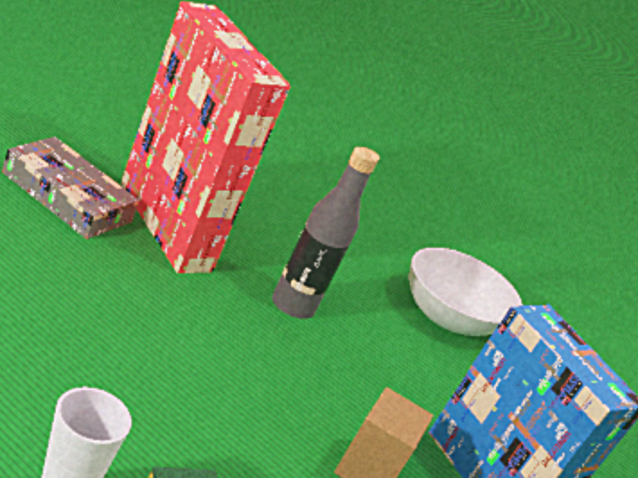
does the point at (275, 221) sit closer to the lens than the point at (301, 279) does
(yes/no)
no
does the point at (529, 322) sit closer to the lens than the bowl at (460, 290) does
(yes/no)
yes
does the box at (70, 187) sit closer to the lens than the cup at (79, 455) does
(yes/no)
no
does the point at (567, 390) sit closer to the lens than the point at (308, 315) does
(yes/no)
yes
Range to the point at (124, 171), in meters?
Depth: 1.40 m.
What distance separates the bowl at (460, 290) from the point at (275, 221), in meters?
Roughly 0.28 m in a straight line.
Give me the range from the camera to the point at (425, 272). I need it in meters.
The point at (425, 272) sits about 1.49 m away.
